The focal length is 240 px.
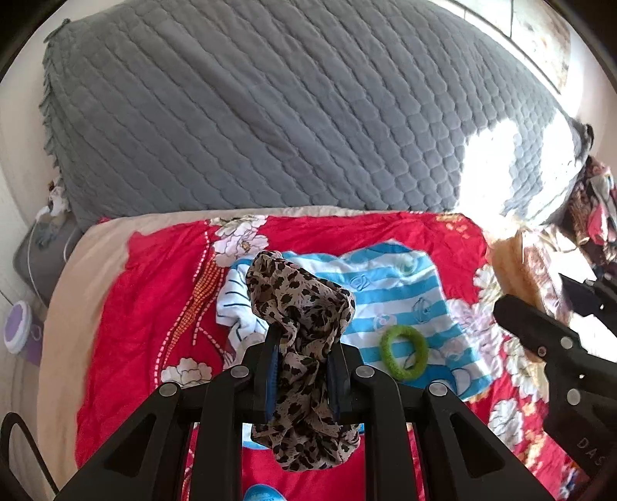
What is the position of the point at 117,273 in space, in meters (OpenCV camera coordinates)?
(-0.356, 0.017, 0.350)

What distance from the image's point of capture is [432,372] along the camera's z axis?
0.908 ft

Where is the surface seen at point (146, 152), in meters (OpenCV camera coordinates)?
(-0.328, -0.231, 0.374)

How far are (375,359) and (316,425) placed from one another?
0.237 m

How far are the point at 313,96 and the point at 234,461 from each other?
19.13 inches

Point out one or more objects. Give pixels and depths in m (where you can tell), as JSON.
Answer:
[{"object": "leopard-print scrunchie", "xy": [301, 308], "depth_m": 0.108}, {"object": "blue-and-white striped garment", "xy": [397, 285], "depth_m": 0.352}, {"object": "red floral bedspread", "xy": [154, 293], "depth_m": 0.329}, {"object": "green hair ring", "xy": [404, 357]}, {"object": "large grey quilted cushion", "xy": [270, 116], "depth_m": 0.382}]

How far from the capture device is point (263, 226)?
1.473 ft

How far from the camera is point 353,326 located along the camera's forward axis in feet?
1.082

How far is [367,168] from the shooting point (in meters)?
0.482

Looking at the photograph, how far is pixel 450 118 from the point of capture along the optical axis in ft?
1.326

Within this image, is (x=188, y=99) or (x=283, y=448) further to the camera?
(x=188, y=99)

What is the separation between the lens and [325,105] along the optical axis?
1.244ft

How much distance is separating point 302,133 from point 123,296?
1.443 feet

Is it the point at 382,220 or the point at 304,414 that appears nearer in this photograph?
the point at 304,414

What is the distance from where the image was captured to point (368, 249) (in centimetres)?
36.5

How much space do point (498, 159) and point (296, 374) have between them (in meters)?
0.772

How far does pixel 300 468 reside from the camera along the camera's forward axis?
0.276 feet
